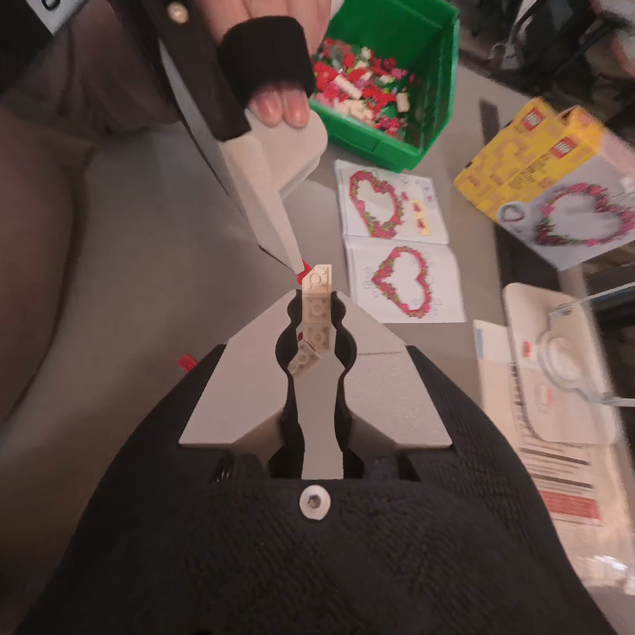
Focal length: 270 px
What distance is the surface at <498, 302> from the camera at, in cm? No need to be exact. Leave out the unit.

40

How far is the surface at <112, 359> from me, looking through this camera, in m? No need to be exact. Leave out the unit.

0.24

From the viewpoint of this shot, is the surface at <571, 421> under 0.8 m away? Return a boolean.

true

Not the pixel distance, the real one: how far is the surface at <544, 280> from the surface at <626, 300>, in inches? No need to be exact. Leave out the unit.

61

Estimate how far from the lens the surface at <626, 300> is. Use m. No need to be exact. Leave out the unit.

1.39

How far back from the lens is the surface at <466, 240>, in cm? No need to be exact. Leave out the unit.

42

